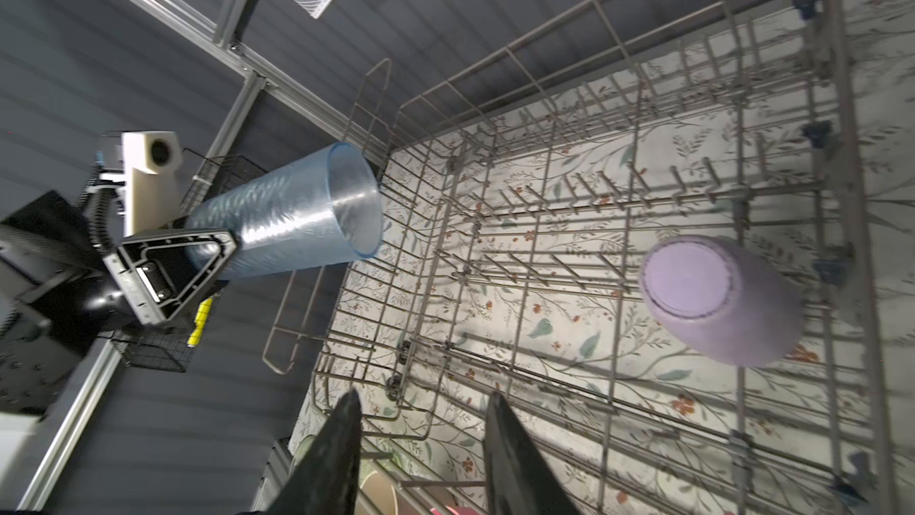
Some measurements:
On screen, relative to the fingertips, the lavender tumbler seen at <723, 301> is higher.
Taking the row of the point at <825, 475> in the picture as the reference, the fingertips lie above it.
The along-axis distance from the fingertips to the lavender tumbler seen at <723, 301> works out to 86 millimetres.
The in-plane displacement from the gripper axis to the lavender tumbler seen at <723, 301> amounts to 162 millimetres right and 34 millimetres down.
